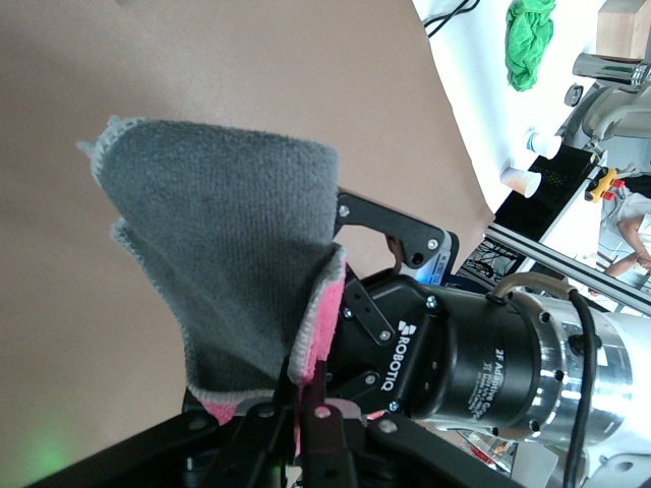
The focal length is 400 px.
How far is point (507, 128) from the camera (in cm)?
106.7
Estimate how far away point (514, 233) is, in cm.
126.5
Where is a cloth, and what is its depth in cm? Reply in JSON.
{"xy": [229, 254], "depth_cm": 15.4}
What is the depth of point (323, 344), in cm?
15.2
